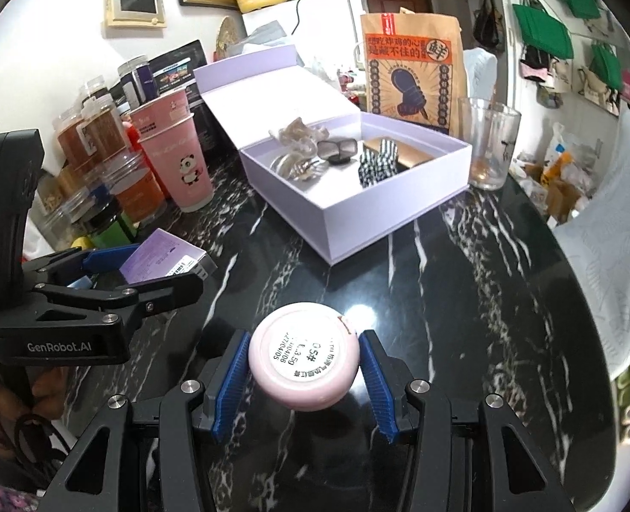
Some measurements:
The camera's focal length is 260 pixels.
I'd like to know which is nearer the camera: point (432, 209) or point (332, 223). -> Point (332, 223).
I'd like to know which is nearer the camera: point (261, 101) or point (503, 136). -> Point (503, 136).
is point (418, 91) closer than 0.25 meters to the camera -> No.
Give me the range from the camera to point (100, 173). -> Around 0.310 meters.
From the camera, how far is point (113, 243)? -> Around 0.300 meters.
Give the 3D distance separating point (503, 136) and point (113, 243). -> Around 0.533 meters.
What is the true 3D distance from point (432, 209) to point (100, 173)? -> Around 0.491 meters.
